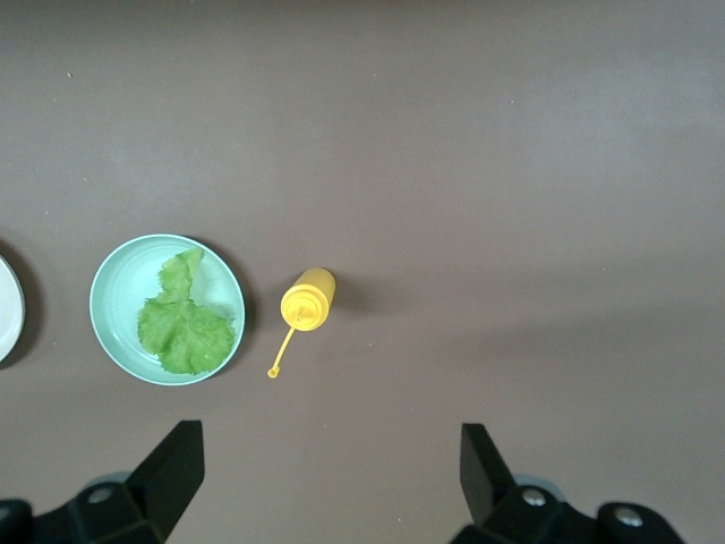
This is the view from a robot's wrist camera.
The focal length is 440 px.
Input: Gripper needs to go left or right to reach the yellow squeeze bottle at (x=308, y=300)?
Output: left
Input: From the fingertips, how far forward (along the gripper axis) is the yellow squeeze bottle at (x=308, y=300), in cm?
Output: 26.5 cm
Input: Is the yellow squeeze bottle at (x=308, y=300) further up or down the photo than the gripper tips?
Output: up
